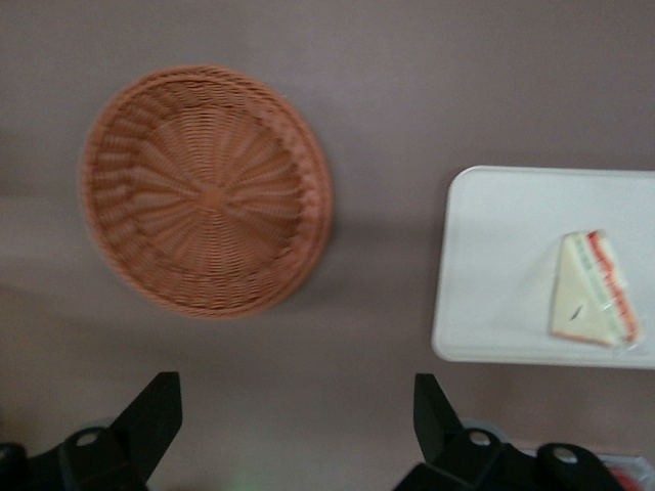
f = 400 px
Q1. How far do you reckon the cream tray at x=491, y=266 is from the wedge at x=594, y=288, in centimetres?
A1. 14.2

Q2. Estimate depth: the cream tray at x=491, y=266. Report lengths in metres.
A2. 0.521

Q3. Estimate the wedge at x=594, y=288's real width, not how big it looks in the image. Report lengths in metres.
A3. 0.099

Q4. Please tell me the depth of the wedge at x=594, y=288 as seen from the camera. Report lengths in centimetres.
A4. 52.5

